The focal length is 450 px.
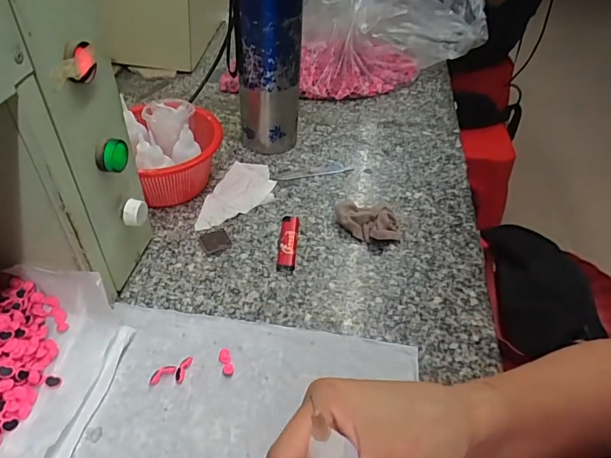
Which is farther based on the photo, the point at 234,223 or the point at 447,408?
the point at 234,223

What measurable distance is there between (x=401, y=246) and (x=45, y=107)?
0.373m

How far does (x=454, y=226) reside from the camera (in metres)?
0.539

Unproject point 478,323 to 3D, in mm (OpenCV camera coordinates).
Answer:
(163, 89, 442)

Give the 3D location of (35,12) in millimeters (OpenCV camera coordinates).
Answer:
(-166, -133, 260)

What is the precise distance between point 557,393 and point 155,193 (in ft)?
1.358

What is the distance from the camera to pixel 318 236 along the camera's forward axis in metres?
0.514

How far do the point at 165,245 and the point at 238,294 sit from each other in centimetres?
10.9

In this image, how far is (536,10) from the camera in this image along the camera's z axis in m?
1.402

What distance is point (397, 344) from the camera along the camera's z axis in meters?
0.416

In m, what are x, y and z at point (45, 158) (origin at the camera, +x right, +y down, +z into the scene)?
(-0.180, -0.049, 0.293)

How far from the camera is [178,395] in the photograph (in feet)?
1.196

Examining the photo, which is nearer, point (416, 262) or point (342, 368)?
point (342, 368)

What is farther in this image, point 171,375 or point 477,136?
point 477,136

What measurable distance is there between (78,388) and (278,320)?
18.1 centimetres

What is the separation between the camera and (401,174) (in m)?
0.611

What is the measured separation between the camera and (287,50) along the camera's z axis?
0.536 metres

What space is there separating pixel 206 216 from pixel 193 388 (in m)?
0.207

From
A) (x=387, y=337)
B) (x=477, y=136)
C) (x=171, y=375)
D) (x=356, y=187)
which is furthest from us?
(x=477, y=136)

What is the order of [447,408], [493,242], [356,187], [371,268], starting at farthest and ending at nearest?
[493,242], [356,187], [371,268], [447,408]

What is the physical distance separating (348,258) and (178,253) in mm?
186

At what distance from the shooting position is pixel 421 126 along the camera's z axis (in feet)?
2.311

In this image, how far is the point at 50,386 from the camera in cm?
33.4
